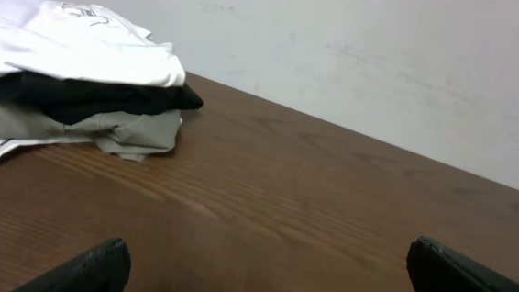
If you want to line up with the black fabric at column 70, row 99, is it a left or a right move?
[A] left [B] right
A
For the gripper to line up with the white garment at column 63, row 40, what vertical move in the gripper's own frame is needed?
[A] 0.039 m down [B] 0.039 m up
B
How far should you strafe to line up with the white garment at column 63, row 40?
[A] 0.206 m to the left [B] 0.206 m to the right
A
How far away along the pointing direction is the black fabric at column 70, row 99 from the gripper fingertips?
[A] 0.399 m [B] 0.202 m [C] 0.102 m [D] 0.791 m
B
